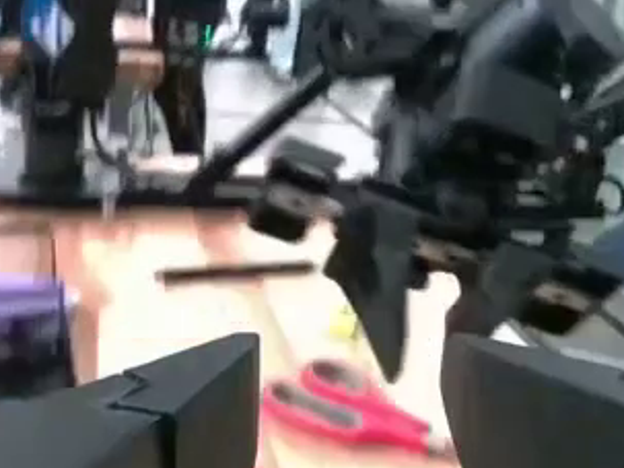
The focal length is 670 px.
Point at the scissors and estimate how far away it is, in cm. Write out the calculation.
Pixel: (334, 405)
Opposite edges: (272, 382), (431, 430)
Size in the image = √((431 - 272)² + (430 - 382)²) = 166 px
Actual size ≈ 10.0 cm
Distance from the camera = focal length · actual size / size in the image = 670 · 10.0 / 166 = 40.4 cm
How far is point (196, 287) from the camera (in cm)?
53.7
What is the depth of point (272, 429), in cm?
38.6
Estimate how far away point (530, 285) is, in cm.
31.3
